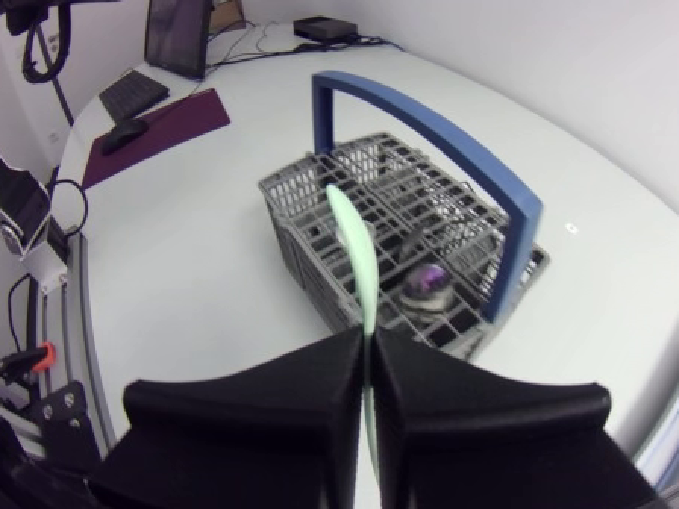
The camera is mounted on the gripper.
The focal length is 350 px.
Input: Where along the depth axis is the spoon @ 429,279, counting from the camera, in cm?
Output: 21.2
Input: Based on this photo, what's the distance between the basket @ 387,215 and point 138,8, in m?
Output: 2.265
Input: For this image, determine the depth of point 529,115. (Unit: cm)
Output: 60.0
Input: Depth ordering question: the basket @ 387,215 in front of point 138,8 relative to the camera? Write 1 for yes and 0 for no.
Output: 1
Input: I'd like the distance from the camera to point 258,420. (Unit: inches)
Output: 1.6
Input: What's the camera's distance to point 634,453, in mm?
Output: 205
